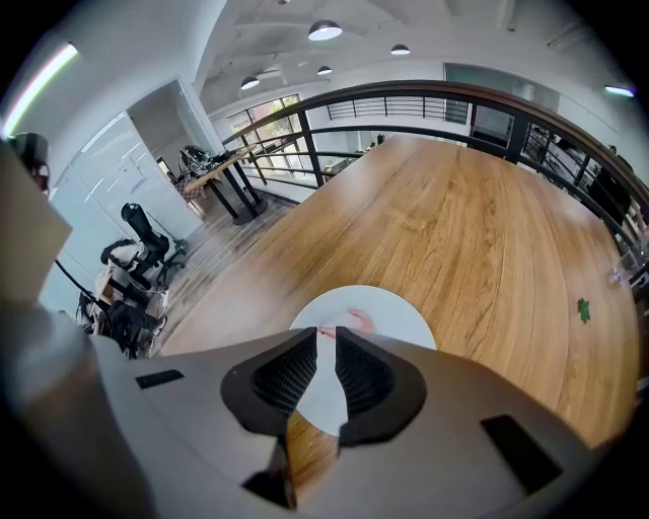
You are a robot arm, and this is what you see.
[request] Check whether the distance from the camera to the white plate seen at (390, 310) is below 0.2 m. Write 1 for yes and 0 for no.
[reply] 1
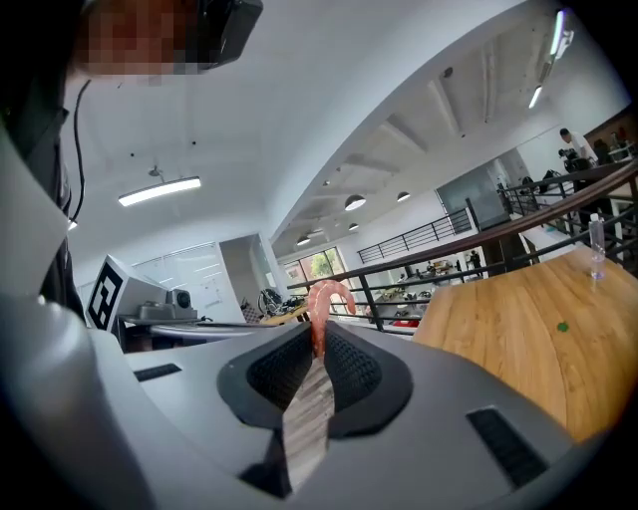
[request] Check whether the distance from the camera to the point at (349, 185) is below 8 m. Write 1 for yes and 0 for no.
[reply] 1
